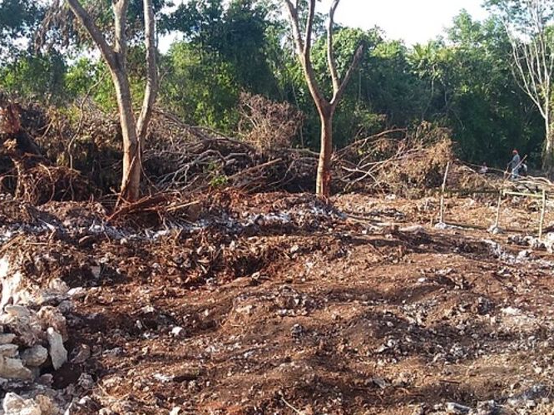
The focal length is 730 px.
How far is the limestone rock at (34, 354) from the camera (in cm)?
426.2
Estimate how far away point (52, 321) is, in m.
4.566
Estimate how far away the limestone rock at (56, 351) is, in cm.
439.5
